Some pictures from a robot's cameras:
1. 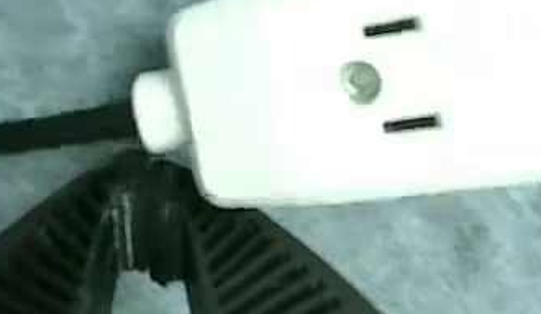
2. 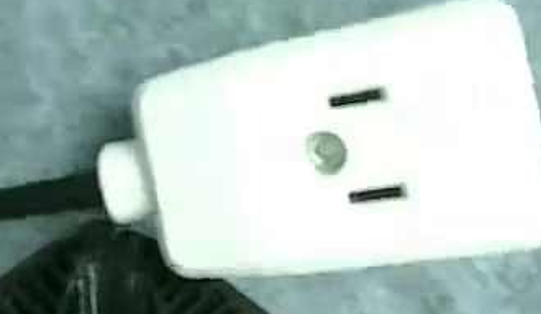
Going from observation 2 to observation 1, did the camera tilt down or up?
down
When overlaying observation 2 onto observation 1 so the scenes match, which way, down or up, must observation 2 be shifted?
up
